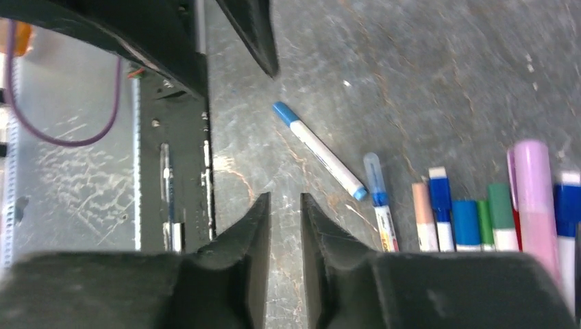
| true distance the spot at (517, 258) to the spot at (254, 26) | 0.118 metres |
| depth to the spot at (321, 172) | 0.271 metres |
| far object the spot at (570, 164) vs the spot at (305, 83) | the spot at (305, 83) |
